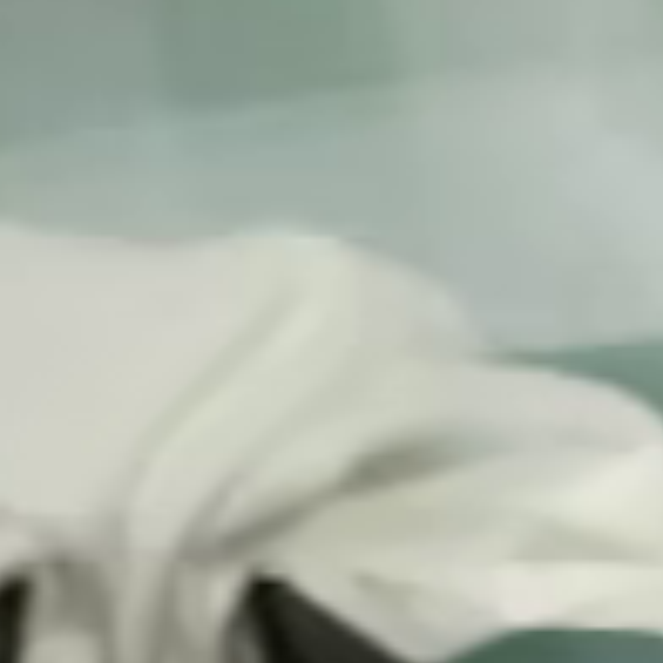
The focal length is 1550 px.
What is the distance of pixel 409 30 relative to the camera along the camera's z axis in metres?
0.27

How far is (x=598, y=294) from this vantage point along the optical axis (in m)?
0.27

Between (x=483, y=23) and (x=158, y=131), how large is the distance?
62 mm

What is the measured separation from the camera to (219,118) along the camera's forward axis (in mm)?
283

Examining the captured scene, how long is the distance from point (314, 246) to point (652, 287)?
0.06m

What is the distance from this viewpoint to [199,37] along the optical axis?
0.28 metres

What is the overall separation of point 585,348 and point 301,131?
63 millimetres

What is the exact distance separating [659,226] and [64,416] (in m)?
0.10

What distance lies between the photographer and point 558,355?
10.94 inches

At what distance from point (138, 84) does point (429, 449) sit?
89 mm

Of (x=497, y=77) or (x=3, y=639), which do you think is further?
(x=497, y=77)

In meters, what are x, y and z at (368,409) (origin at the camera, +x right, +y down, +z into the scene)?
(0.006, 0.012, 0.250)

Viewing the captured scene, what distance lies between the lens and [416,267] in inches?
11.03

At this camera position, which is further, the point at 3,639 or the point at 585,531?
the point at 585,531

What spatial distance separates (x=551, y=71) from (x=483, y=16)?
1.5 centimetres

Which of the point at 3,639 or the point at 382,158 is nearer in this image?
the point at 3,639

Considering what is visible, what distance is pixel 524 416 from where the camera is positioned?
25.5 centimetres

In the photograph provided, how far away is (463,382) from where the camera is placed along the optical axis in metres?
0.26

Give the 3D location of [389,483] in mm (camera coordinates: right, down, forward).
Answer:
(9, 24, 247)

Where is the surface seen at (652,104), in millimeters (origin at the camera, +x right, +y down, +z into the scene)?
(52, -37, 265)

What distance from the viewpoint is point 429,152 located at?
0.28m
